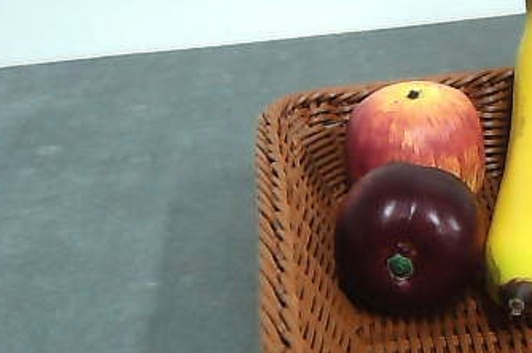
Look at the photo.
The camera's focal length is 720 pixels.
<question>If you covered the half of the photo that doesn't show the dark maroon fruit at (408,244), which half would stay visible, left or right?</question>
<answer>Right</answer>
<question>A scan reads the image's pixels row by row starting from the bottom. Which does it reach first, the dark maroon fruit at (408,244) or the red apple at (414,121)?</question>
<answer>The dark maroon fruit</answer>
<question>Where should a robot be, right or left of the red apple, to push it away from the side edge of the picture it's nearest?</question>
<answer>Right</answer>
